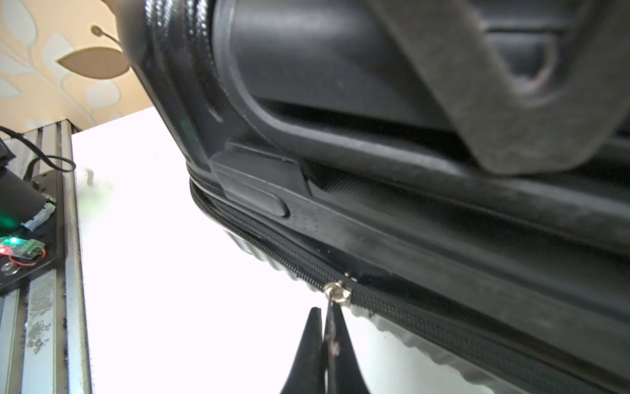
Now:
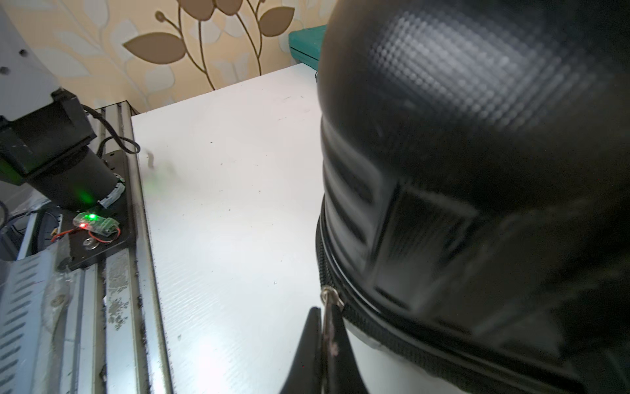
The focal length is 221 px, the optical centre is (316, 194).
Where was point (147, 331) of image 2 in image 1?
[69, 350]
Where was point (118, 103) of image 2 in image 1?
[58, 123]
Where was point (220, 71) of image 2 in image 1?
hidden
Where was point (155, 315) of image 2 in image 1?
[80, 332]
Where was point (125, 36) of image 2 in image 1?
[59, 53]
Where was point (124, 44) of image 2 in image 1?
[58, 61]
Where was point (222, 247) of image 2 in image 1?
[158, 256]
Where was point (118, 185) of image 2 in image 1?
[47, 206]
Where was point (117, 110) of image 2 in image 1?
[57, 129]
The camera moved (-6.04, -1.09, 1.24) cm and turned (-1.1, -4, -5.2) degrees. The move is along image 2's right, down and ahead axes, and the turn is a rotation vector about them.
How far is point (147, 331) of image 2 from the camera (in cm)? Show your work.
Match in image 1: (69, 350)
Lens distortion: small, but non-square pixels can throw off triangulation
Depth by eye: about 19.9 cm
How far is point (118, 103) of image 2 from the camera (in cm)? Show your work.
Match in image 1: (58, 123)
Lens distortion: small, but non-square pixels can throw off triangulation
Depth by eye: about 50.1 cm
